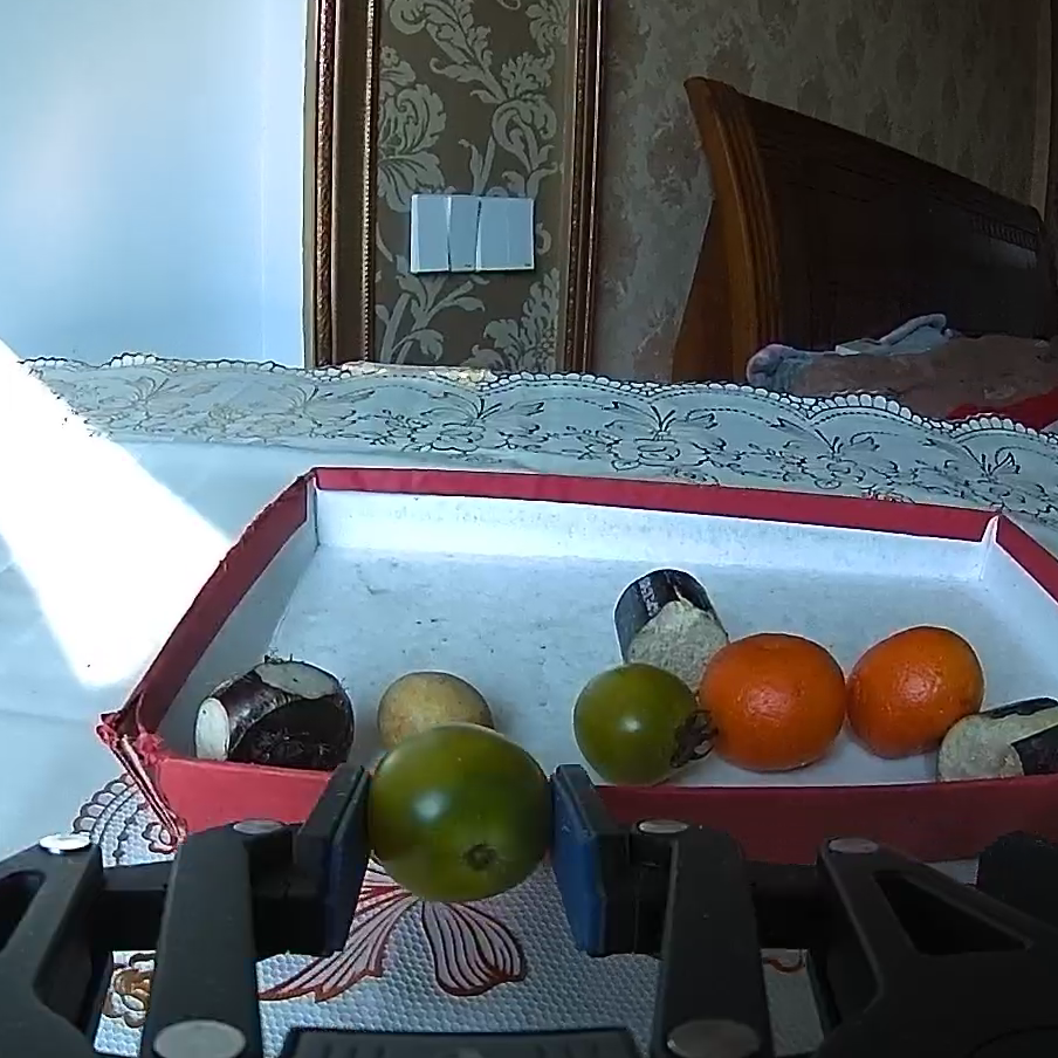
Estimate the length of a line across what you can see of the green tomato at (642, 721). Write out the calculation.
Real span ≈ 3.4 cm
Edges: (581, 752), (695, 695)
Span in pixels = sqrt((695 - 581)^2 + (752 - 695)^2) = 127 px
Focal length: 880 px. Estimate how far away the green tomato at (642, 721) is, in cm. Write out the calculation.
Depth = focal length * real span / span in pixels = 880 * 3.4 / 127 = 23.6 cm
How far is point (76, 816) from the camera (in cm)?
21.2
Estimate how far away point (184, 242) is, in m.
0.822
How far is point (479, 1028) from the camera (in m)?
0.165
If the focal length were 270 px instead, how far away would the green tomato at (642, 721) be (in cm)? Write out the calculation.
Depth = focal length * real span / span in pixels = 270 * 3.4 / 127 = 7.2 cm
